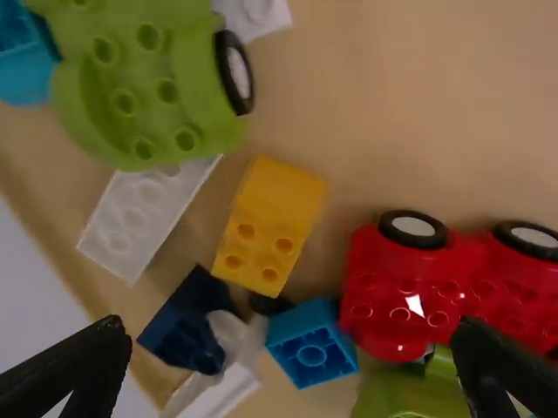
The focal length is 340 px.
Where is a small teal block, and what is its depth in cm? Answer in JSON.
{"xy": [311, 344], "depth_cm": 14.9}
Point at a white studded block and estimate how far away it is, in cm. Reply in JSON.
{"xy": [144, 213], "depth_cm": 15.0}
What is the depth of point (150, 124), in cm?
11.7
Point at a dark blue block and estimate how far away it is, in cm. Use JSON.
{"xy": [187, 323], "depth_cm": 14.8}
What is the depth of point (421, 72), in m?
0.126
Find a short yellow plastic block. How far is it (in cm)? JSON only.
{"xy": [272, 219], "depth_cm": 13.5}
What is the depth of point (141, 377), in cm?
21.2
